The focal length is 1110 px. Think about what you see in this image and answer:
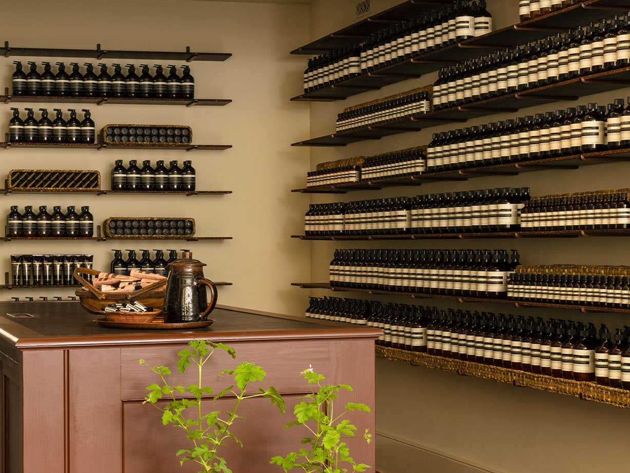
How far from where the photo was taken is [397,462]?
6.55 metres

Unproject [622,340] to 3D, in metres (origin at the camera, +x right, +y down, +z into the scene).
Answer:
(1.19, 0.40, 4.37)

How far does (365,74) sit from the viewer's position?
6356 millimetres

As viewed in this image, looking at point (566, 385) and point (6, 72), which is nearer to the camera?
point (566, 385)

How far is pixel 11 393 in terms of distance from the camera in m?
3.27

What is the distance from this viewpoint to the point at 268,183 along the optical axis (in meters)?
7.64

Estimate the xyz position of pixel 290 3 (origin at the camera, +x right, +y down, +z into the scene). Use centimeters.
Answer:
(-17, -163, 772)

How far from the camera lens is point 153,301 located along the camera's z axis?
12.2ft

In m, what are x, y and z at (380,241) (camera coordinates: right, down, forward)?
(0.40, 0.03, 6.78)

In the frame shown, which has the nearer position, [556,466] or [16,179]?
[556,466]

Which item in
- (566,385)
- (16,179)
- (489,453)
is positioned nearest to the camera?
(566,385)

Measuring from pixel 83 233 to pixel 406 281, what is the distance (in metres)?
2.29

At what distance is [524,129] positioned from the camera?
4.86m

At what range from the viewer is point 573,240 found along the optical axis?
5007 millimetres

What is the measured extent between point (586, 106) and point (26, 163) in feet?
12.8

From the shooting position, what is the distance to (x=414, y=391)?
21.2 ft

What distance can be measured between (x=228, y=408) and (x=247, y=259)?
4.43 metres

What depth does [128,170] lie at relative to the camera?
7.24 m

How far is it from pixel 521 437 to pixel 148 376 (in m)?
2.76

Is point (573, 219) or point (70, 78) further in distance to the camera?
point (70, 78)

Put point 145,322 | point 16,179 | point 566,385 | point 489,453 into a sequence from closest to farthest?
point 145,322 < point 566,385 < point 489,453 < point 16,179

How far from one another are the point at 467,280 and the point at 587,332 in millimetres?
767

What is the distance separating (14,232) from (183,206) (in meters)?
1.15
